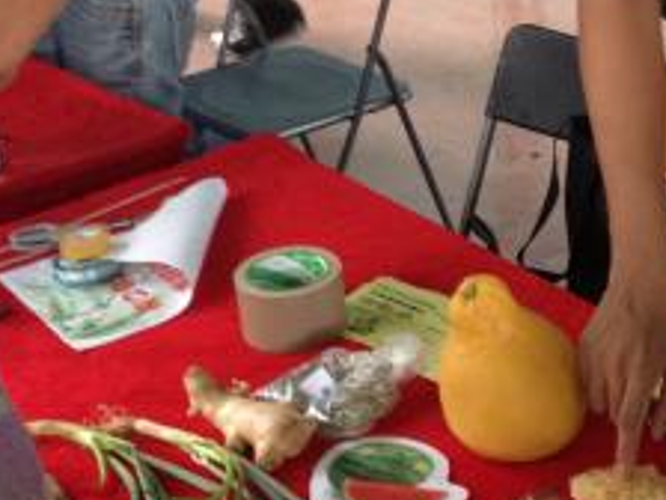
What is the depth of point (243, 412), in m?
1.402
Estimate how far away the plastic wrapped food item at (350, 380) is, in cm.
147.6
